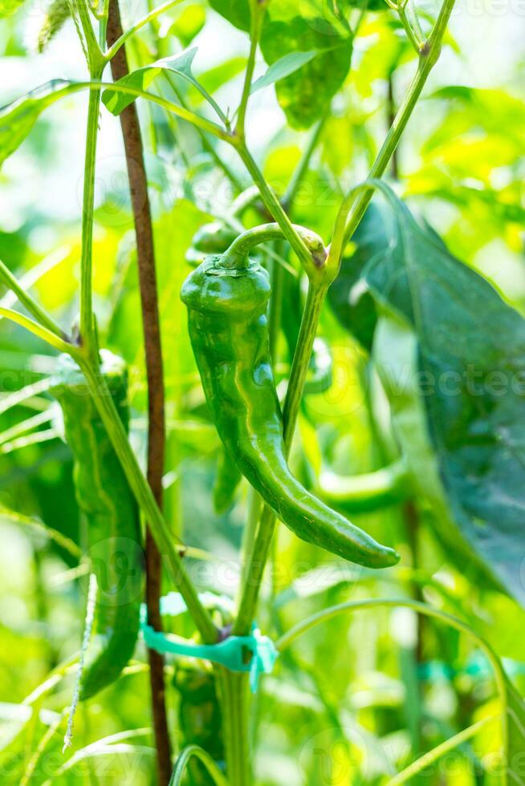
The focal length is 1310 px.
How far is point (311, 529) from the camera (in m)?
0.41
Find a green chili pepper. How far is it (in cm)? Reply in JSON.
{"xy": [104, 520], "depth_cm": 51.3}
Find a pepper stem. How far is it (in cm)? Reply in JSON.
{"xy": [271, 234], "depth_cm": 42.7}
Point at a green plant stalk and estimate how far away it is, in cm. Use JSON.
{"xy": [290, 427], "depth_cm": 45.3}
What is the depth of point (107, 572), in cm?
51.2
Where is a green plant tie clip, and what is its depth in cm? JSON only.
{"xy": [213, 652], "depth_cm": 49.6}
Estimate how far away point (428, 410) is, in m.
0.53
